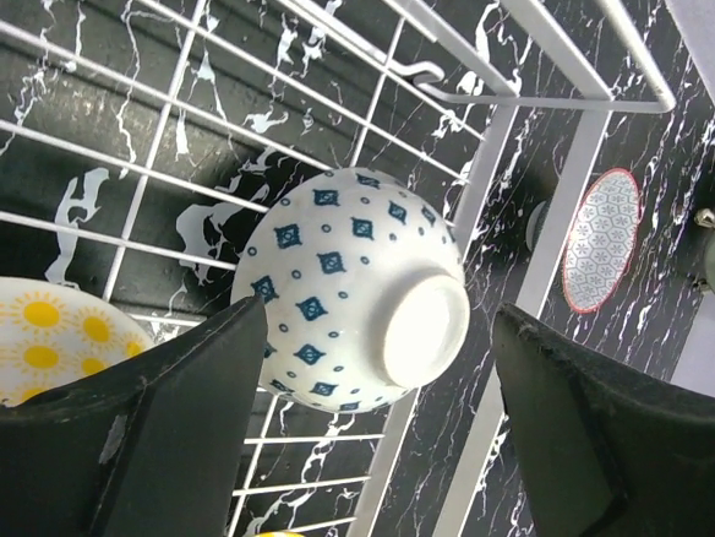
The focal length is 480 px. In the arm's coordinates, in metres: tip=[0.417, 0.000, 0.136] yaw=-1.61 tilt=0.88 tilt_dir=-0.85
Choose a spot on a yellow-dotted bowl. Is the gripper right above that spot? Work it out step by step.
Yellow-dotted bowl: pixel (61, 335)
Going straight down, the gripper lands at: (307, 271)
Error right in the picture ≈ -0.077 m
Error up in the picture ≈ -0.005 m
Picture right, in the arm's axes = (cos(yaw), sin(yaw)) = (cos(-1.61), sin(-1.61)) = (-0.039, -0.999)
Picture up, in the arm's axes = (-sin(yaw), cos(yaw)) = (0.999, -0.039)
Move = error right * picture right + error up * picture up = -0.077 * (-0.039, -0.999) + (-0.005) * (0.999, -0.039) = (-0.002, 0.077) m
Goal = tip + move = (0.417, 0.000) + (-0.002, 0.077) = (0.415, 0.077) m
Distance to move = sqrt((-0.002)^2 + 0.077^2) = 0.077 m
Lined up (within 0.02 m)? 0.077 >= 0.02, so no
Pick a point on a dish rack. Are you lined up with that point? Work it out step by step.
Dish rack: pixel (300, 9)
Going straight down, the gripper lands at: (307, 271)
Error right in the picture ≈ 0.047 m
Error up in the picture ≈ 0.102 m
Picture right, in the arm's axes = (cos(yaw), sin(yaw)) = (cos(-1.61), sin(-1.61)) = (-0.039, -0.999)
Picture up, in the arm's axes = (-sin(yaw), cos(yaw)) = (0.999, -0.039)
Move = error right * picture right + error up * picture up = 0.047 * (-0.039, -0.999) + 0.102 * (0.999, -0.039) = (0.100, -0.051) m
Goal = tip + move = (0.417, 0.000) + (0.100, -0.051) = (0.517, -0.051) m
Distance to move = sqrt(0.100^2 + (-0.051)^2) = 0.112 m
Lined up (within 0.02 m)? 0.112 >= 0.02, so no
